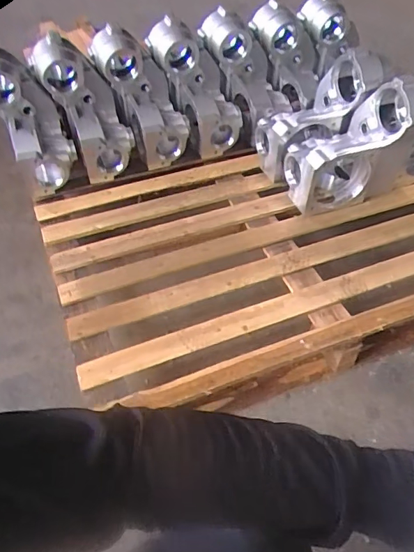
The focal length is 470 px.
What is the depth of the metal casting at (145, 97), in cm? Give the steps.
Endpoints: (106, 25), (175, 162)
True size ≈ 44.3 cm
Apparent size = √((175 − 106)² + (162 − 25)²) = 153 px
Distance = focal length × true size ÷ apparent size = 470 × 44.3 ÷ 153 = 136.1 cm
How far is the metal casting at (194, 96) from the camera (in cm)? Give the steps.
Endpoints: (162, 19), (228, 150)
True size ≈ 43.6 cm
Apparent size = √((228 − 162)² + (150 − 19)²) = 147 px
Distance = focal length × true size ÷ apparent size = 470 × 43.6 ÷ 147 = 139.4 cm
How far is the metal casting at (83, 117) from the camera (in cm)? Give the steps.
Endpoints: (46, 33), (119, 175)
True size ≈ 44.1 cm
Apparent size = √((119 − 46)² + (175 − 33)²) = 160 px
Distance = focal length × true size ÷ apparent size = 470 × 44.1 ÷ 160 = 129.5 cm
